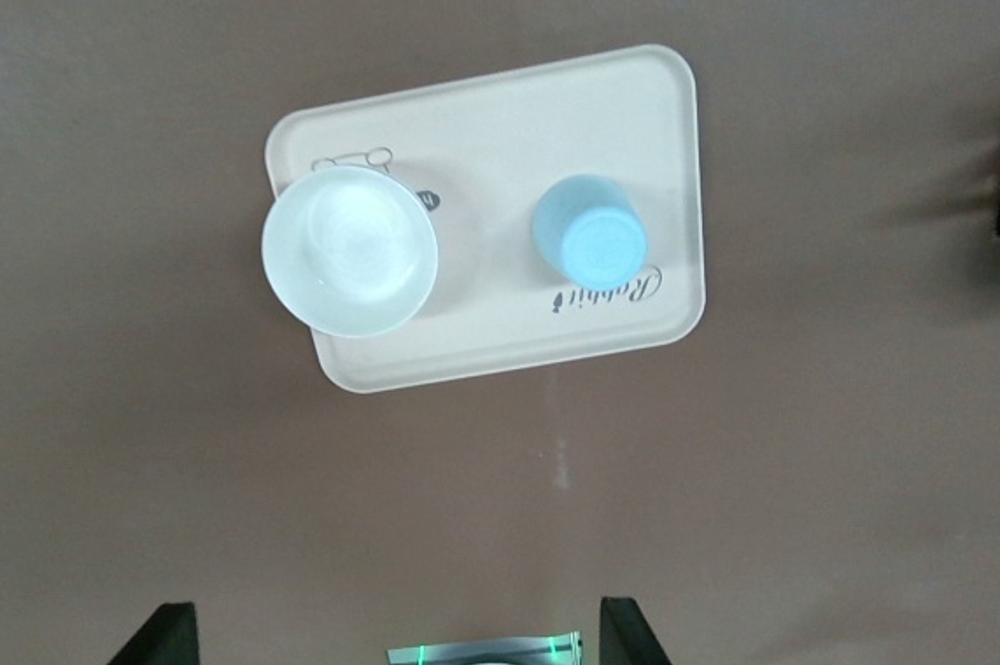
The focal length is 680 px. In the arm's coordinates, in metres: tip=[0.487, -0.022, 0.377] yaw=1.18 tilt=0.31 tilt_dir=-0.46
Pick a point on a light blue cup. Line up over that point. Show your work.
Light blue cup: at (589, 233)
Going straight down, the gripper lands at: (438, 259)
Error right in the picture ≈ 0.096 m
Error up in the picture ≈ 0.023 m
Picture right, in the arm's axes = (cos(yaw), sin(yaw)) = (cos(1.18), sin(1.18)) = (0.381, 0.925)
Picture up, in the arm's axes = (-sin(yaw), cos(yaw)) = (-0.925, 0.381)
Move = error right × picture right + error up × picture up = 0.096 × (0.381, 0.925) + 0.023 × (-0.925, 0.381) = (0.015, 0.098) m
Target = tip + move = (0.487, -0.022) + (0.015, 0.098) = (0.502, 0.076) m
Length of the move = √(0.015² + 0.098²) = 0.099 m
Lined up to begin with (within 0.02 m)? 0.099 ≥ 0.02, so no
